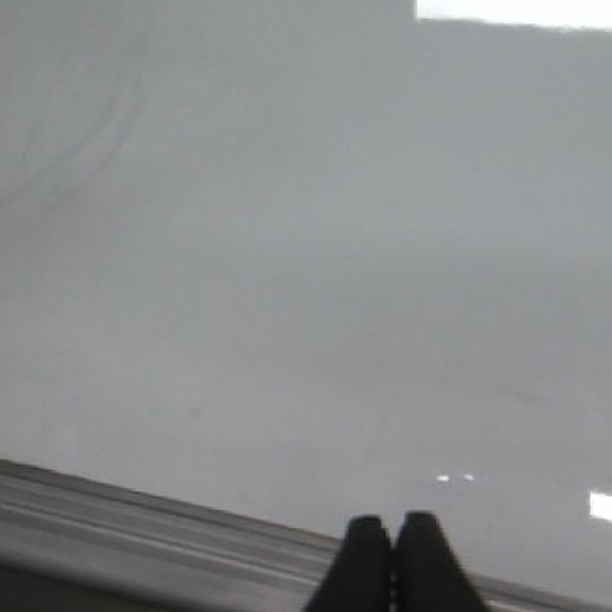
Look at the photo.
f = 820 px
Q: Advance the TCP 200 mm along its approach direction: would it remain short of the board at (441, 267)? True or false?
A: false
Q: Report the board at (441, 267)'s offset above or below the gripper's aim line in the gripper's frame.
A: 27 mm up
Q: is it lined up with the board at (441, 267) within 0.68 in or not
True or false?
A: false
